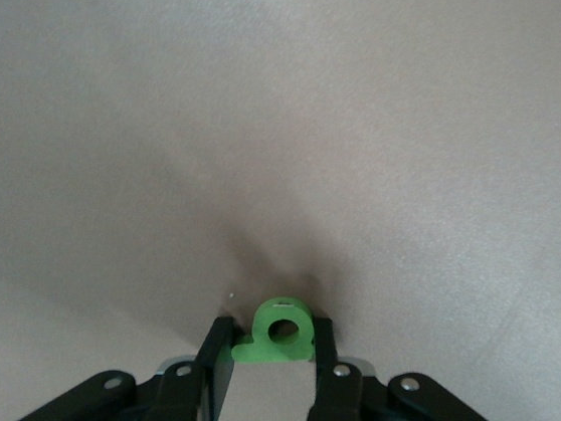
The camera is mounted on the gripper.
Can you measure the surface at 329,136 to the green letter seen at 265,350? 3.3 inches
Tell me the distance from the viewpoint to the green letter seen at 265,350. 5.8 inches
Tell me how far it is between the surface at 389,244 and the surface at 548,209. 2.4 inches
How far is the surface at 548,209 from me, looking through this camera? 5.7 inches
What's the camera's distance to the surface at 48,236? 6.1 inches
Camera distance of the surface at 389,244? 5.9 inches
